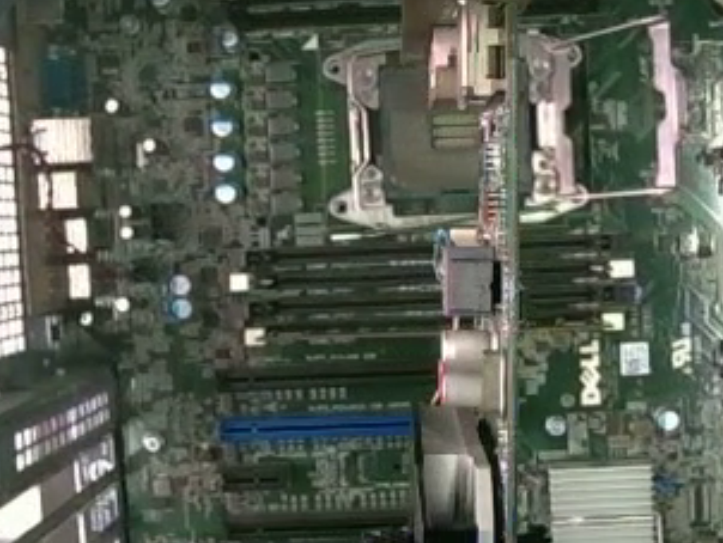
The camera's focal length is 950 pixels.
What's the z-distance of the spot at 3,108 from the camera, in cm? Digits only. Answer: 34.8
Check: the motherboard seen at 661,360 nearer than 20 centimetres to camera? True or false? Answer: False.
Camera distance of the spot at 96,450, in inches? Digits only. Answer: 14.5
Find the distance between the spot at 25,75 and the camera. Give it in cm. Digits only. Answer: 36.6
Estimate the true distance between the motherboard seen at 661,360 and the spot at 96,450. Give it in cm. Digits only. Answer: 22.5
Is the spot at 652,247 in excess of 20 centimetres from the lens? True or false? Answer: True.
